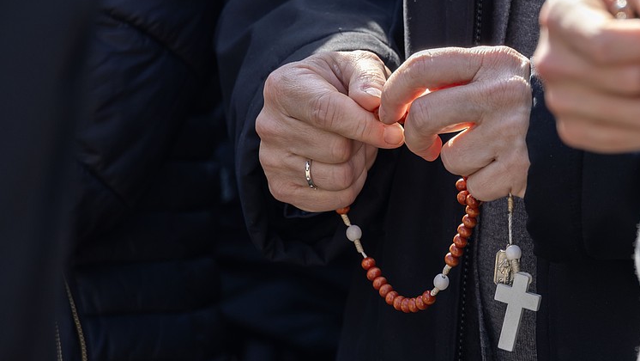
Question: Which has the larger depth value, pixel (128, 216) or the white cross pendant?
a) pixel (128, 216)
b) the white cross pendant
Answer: a)

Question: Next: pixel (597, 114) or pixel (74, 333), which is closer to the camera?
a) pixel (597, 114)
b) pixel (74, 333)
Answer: a)

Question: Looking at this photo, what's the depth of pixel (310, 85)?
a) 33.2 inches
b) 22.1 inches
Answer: a)

